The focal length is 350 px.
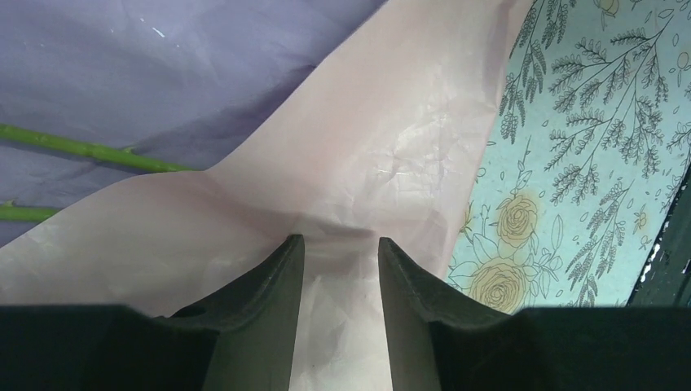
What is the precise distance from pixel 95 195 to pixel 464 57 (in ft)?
0.529

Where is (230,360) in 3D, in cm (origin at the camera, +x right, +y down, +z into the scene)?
(-1.8, 2.5, 5.5)

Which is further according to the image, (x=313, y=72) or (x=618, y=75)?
(x=618, y=75)

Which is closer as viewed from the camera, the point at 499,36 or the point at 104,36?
the point at 104,36

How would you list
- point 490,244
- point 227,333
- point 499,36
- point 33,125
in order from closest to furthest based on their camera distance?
point 227,333 → point 33,125 → point 499,36 → point 490,244

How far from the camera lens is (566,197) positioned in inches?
7.74

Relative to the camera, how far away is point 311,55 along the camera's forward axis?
142mm

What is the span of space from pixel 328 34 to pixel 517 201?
128 millimetres

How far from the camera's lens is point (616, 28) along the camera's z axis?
18.4cm

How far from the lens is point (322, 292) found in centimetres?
16.1

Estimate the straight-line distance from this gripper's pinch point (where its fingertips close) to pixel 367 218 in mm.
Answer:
17

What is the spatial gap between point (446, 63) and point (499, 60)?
2.9 cm

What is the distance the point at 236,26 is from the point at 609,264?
24.8 centimetres

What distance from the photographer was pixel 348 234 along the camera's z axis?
0.516 ft

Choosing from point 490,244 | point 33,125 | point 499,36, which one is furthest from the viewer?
point 490,244

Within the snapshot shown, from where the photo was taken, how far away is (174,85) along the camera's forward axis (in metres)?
0.129

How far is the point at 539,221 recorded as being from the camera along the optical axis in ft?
0.637

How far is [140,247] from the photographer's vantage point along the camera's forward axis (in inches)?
5.20

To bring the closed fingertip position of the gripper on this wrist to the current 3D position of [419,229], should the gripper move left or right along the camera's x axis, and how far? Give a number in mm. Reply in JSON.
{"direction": "right", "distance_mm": 37}

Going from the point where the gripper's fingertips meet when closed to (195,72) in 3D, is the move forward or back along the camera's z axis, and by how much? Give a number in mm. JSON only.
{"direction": "back", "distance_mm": 19}

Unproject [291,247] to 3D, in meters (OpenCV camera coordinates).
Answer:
(-0.020, 0.017, 0.127)

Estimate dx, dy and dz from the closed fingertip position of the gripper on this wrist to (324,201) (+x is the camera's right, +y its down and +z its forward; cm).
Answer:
(-0.7, -1.8, 0.0)

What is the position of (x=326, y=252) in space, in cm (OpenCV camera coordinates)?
(-0.9, 2.4, 15.8)

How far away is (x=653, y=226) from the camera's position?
223 millimetres

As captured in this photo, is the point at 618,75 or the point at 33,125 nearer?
the point at 33,125

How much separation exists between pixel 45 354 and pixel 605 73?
0.244 m

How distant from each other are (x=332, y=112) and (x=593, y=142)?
6.02 inches
